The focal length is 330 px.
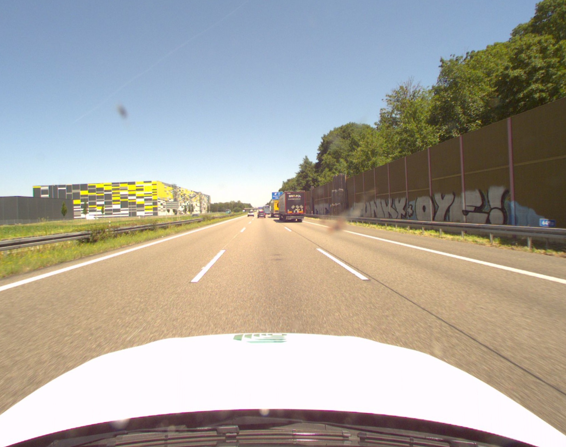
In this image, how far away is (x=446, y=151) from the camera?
23416 millimetres

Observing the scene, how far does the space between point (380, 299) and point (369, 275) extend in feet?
7.01

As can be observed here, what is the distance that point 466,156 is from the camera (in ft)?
70.1

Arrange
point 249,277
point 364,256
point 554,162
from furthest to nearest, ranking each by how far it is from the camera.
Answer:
point 554,162 > point 364,256 > point 249,277

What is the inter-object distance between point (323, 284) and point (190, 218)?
111 ft

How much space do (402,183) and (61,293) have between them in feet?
95.7

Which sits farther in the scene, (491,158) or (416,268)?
(491,158)

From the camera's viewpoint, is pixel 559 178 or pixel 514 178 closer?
pixel 559 178

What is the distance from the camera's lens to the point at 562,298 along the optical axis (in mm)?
5829

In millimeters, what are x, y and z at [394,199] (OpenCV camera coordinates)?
(10555, -2346, 32857)

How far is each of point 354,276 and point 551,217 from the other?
13.1 m

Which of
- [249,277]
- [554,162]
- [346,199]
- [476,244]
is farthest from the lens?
[346,199]

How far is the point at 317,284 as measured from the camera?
22.9 ft

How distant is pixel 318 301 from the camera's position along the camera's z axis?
18.6 feet

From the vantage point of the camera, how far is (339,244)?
15.1 m

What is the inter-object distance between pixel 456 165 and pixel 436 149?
2.70 m

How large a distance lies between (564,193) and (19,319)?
1905 cm

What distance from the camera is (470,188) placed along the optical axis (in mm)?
21206

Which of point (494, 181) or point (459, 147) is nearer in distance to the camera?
point (494, 181)

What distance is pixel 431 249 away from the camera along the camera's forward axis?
12.7 m

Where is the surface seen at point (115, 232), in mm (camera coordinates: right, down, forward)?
(-8838, 459, 16694)

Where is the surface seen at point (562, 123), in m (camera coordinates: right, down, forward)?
(11.73, -4.20, 14.86)

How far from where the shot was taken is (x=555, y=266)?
8.91 m
